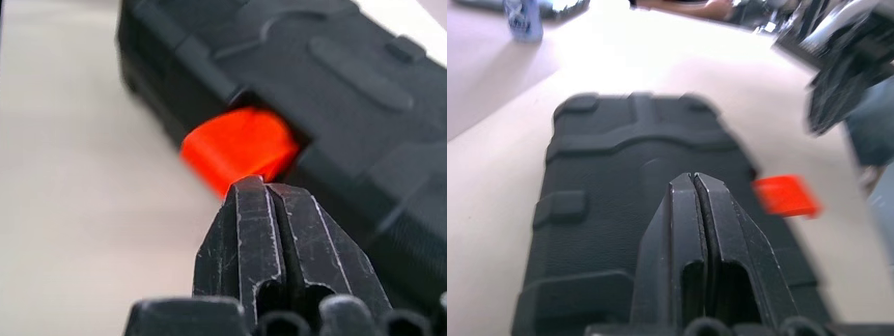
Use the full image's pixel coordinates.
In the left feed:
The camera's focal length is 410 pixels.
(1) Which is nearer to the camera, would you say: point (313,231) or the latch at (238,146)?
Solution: point (313,231)
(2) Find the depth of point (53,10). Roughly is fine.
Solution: 27 cm
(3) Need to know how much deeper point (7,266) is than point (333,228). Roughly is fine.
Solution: 8 cm
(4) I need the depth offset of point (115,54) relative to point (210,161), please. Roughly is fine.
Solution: 10 cm
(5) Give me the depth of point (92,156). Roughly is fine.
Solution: 20 cm
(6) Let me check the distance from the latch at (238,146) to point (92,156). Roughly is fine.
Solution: 8 cm
